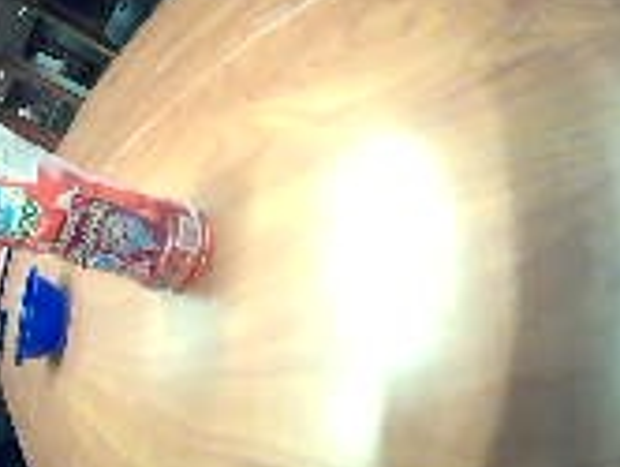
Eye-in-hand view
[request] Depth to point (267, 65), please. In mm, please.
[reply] Along the camera's viewing axis, point (267, 65) is 199 mm out.
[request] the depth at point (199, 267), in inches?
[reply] Seen from the camera, point (199, 267) lies at a depth of 6.5 in.
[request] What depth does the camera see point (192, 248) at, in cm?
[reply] The distance between the lens and point (192, 248) is 16.0 cm.
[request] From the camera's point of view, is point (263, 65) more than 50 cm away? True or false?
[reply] false
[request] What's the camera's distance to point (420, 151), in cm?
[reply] Point (420, 151) is at a depth of 12.2 cm.
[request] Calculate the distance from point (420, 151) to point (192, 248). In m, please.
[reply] The straight-line distance between point (420, 151) and point (192, 248) is 0.133 m.
